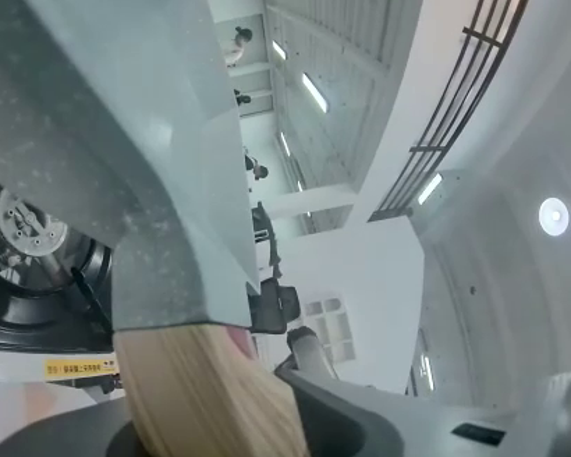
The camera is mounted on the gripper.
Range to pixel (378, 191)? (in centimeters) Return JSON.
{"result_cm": 307.4}

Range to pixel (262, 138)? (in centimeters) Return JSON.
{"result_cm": 631.6}

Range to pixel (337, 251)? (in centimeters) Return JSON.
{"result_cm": 354.9}

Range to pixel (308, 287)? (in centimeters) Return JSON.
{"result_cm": 320.3}

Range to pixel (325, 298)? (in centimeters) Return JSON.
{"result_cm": 311.5}

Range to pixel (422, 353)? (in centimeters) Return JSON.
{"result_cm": 516.6}

